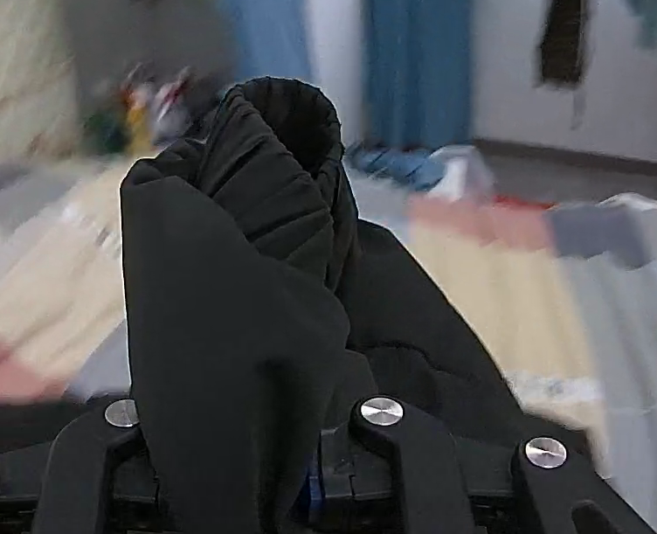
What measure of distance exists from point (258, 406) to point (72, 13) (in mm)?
1137

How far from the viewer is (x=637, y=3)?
1.238m

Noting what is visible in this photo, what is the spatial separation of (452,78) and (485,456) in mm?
1998

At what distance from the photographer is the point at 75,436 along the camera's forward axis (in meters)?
0.074

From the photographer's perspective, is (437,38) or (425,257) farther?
(437,38)

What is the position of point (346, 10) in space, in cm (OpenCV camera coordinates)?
(7.4, -78.6, 152.8)

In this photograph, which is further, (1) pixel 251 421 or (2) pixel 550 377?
(2) pixel 550 377

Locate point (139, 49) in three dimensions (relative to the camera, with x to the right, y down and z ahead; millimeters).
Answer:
(-476, -548, 1221)

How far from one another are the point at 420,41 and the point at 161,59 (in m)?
0.963

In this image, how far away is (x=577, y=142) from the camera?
2.009 meters

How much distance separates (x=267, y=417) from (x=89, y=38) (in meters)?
1.182

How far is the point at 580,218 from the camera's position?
0.745 m

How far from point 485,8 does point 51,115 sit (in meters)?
1.567

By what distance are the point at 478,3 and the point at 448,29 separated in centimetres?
16.7

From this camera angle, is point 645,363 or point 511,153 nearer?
point 645,363

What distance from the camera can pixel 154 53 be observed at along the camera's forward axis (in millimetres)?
1293

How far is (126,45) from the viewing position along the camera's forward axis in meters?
1.166

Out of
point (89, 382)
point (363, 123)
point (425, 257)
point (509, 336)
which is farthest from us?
point (363, 123)

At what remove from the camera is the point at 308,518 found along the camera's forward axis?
0.077 m

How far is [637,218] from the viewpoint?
2.384 ft

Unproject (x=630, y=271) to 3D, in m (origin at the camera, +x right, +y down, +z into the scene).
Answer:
(0.406, 0.023, 0.640)

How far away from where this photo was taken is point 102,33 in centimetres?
105.6

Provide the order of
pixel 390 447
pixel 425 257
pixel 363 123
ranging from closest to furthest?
pixel 390 447
pixel 425 257
pixel 363 123
